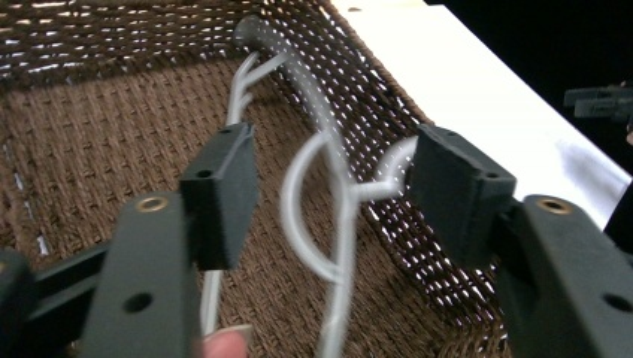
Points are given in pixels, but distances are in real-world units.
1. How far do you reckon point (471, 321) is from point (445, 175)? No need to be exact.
22 cm
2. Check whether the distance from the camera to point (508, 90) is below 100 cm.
yes
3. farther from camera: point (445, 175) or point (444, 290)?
point (444, 290)
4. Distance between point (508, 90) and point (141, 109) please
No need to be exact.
63 cm
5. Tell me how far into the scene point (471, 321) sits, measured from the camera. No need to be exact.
26 cm
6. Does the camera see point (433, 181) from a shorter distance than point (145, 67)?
yes
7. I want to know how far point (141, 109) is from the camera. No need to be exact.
29 cm
